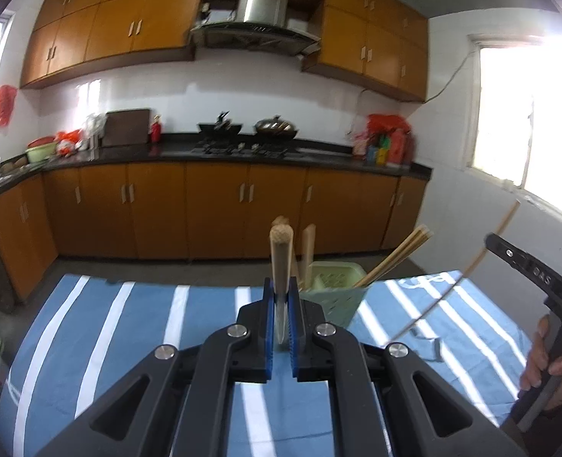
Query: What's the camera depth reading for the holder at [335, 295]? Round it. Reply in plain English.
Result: It's roughly 0.3 m from the lens.
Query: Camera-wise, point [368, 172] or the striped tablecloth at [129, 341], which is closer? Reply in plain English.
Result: Should be the striped tablecloth at [129, 341].
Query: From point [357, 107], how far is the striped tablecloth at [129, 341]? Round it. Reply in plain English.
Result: Around 2.3 m, point to point.
